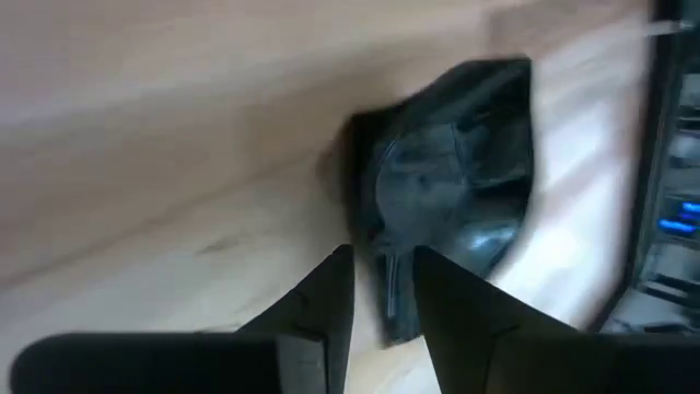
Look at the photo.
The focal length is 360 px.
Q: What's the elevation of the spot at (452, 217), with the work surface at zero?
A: Approx. 19 millimeters
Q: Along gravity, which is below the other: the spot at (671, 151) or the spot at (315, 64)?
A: The spot at (315, 64)
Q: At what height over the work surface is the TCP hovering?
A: Approx. 39 millimeters
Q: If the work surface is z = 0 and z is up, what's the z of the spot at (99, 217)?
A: Approx. 0 millimeters
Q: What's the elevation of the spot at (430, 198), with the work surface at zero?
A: Approx. 17 millimeters
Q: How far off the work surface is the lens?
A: Approx. 112 millimeters
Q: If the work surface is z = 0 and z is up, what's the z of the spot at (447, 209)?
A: Approx. 19 millimeters
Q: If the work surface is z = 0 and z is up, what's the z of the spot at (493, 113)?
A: Approx. 20 millimeters
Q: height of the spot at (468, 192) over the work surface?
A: Approx. 20 millimeters
